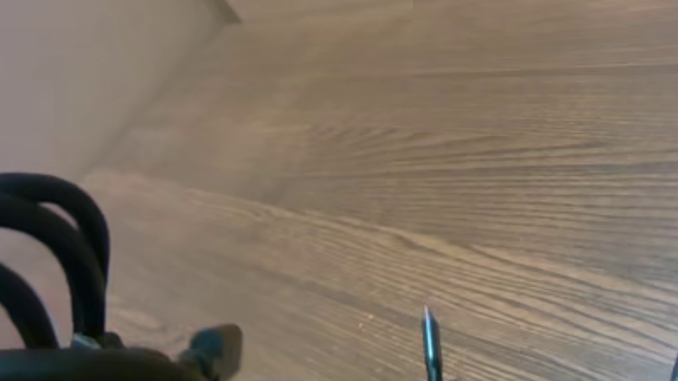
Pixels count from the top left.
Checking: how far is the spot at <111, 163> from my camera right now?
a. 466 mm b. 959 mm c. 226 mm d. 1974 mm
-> b
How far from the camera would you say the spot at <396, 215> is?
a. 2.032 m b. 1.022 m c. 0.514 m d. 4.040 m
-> c
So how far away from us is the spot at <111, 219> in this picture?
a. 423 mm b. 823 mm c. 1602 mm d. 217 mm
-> b
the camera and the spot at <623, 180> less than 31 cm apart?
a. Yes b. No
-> b
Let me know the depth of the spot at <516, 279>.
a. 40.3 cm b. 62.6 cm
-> a
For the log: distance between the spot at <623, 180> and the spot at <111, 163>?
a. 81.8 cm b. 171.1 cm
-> a
